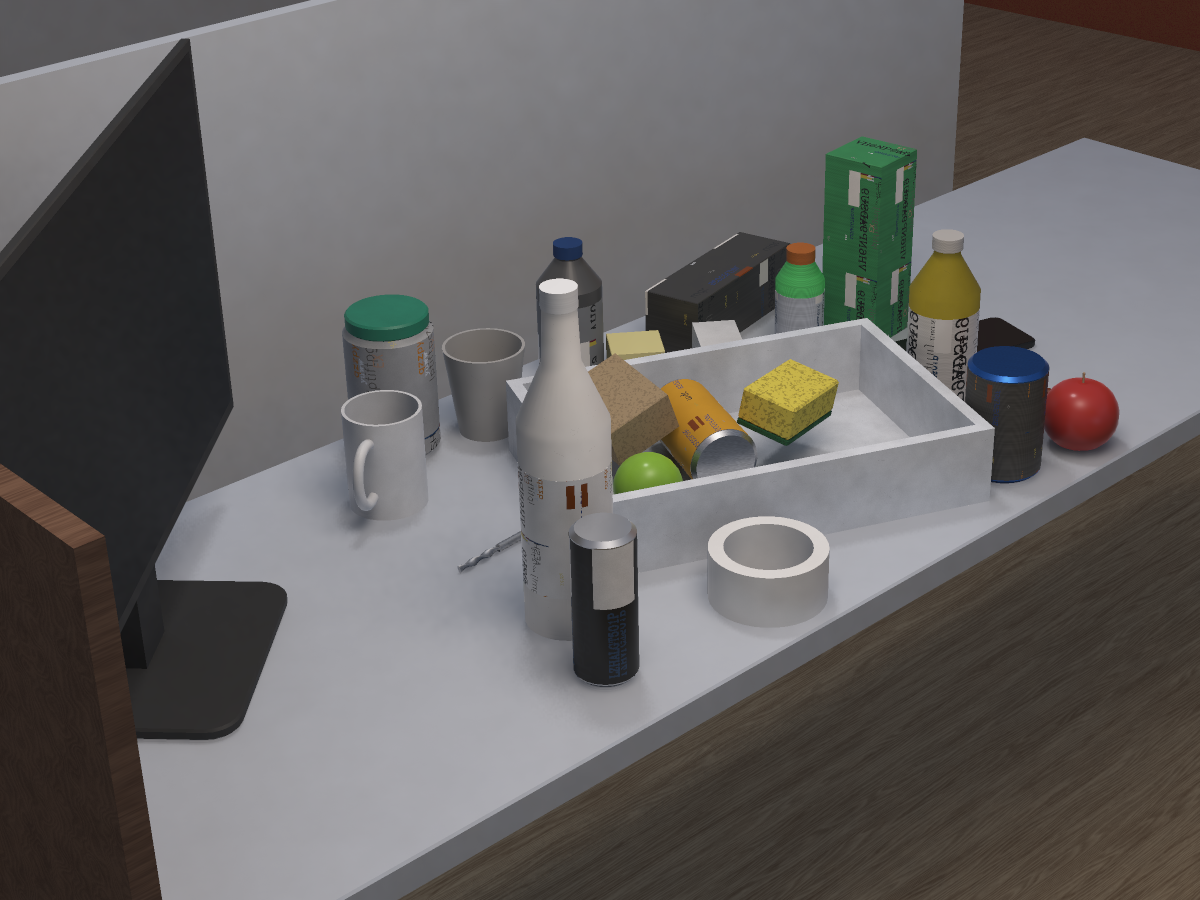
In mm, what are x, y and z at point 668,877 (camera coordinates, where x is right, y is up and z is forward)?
(79, -494, 2380)

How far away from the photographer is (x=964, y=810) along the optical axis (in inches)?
97.49

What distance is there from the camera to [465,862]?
7.915ft

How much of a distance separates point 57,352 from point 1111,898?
1446 millimetres

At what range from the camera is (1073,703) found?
2.666 meters

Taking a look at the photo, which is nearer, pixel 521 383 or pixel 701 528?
pixel 701 528

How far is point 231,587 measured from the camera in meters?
1.763

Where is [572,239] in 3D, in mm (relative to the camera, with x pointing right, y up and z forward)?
(-28, 213, 2085)

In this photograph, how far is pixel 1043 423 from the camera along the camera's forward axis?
190.3cm

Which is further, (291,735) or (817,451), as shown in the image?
(817,451)

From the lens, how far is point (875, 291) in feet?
7.051

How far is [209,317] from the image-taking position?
179.7 cm

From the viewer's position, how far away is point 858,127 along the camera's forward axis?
2.767m

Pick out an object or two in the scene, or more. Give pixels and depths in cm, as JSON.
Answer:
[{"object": "can", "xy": [604, 599], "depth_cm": 159.2}, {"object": "box", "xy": [869, 233], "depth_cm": 212.6}]

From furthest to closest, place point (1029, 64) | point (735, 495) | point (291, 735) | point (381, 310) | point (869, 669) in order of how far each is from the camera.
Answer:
1. point (1029, 64)
2. point (869, 669)
3. point (381, 310)
4. point (735, 495)
5. point (291, 735)

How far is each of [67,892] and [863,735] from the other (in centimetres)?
143.5

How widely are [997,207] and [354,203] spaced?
81.4 centimetres

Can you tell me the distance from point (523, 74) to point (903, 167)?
0.469 meters
